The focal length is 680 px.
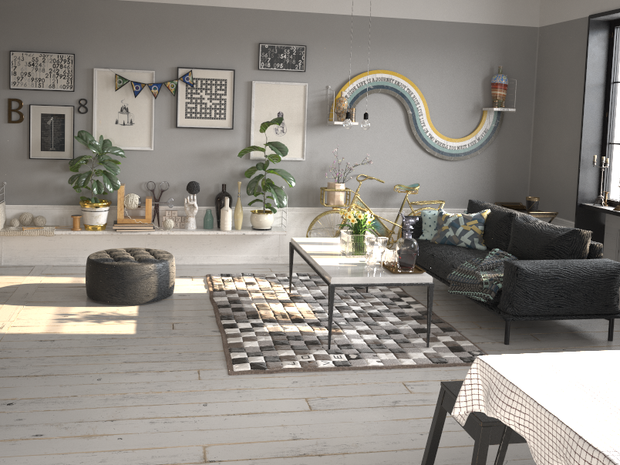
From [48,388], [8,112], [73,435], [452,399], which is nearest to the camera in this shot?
[452,399]

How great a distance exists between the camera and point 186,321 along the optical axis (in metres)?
5.15

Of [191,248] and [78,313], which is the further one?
[191,248]

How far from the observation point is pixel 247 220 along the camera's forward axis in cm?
711

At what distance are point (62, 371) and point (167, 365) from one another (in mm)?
618

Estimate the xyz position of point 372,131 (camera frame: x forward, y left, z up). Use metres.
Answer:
(7.22, -0.67, 1.08)

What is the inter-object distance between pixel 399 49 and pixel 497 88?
44.5 inches

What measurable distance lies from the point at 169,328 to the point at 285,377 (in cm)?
121

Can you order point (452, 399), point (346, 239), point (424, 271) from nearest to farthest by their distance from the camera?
point (452, 399)
point (424, 271)
point (346, 239)

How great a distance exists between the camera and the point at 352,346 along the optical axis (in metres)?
4.72

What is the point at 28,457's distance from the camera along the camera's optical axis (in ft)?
10.3

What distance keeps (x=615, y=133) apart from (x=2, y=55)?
6.02 metres

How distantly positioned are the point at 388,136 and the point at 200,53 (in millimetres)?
2159

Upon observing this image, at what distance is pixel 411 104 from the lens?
722cm

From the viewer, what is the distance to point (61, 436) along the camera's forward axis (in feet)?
10.9

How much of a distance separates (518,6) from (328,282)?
14.7 ft

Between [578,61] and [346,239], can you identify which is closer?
[346,239]

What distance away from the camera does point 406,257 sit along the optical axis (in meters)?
4.74

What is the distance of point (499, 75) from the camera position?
725cm

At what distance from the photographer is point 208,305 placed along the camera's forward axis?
220 inches

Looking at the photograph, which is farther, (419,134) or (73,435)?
(419,134)

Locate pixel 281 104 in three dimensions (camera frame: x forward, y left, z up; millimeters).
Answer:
(6944, 289, 1318)

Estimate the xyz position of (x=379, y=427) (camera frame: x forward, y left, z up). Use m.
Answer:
(3.59, -0.35, -0.98)
